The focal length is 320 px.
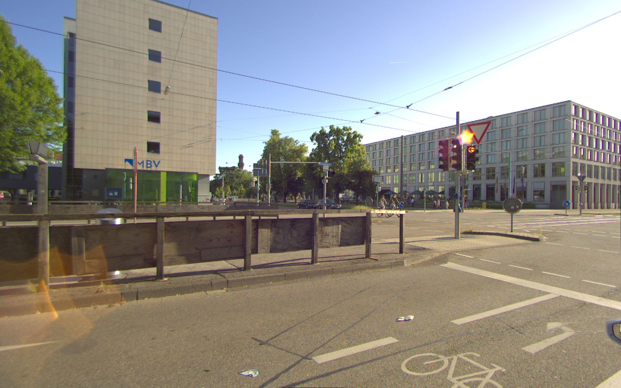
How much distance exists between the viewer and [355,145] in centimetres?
6405

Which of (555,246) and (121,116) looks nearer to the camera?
(555,246)

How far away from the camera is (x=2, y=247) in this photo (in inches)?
163

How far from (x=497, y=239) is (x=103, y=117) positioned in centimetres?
3729

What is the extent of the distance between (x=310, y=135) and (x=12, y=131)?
48.7 m

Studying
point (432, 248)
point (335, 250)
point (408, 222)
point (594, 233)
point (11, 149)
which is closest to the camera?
point (335, 250)

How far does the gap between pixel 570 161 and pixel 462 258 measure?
83.4 meters

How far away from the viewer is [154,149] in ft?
124

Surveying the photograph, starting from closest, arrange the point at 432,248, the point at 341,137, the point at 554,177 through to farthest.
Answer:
1. the point at 432,248
2. the point at 341,137
3. the point at 554,177

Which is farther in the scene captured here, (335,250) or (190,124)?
(190,124)

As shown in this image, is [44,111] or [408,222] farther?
[44,111]

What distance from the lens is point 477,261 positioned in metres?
7.50

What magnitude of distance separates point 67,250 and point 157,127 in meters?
35.4

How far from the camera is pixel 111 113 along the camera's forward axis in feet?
111

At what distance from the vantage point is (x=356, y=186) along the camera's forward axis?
202 feet

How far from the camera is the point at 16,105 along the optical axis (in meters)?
22.3

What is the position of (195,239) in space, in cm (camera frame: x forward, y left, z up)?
(536, 198, -70)

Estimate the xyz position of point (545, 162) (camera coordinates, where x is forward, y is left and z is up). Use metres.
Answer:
(73.12, -53.47, 7.42)

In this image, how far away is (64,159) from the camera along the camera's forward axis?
140ft

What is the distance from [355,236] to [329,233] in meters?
0.74

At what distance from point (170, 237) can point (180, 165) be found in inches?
1372

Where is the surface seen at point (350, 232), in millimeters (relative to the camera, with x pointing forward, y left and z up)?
(6998, -824, -759)

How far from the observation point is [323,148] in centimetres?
6546
